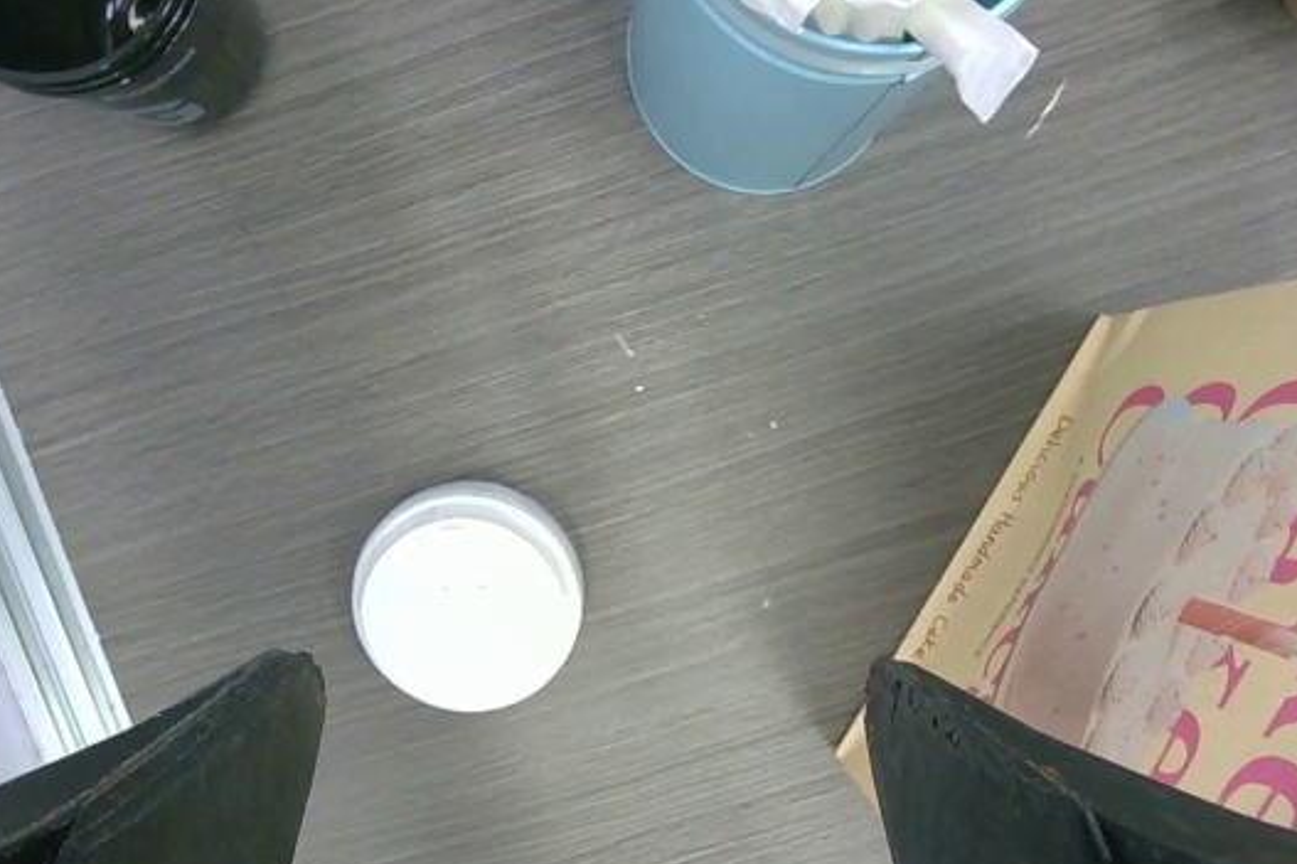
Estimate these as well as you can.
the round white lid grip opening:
8.9cm
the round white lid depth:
36.7cm
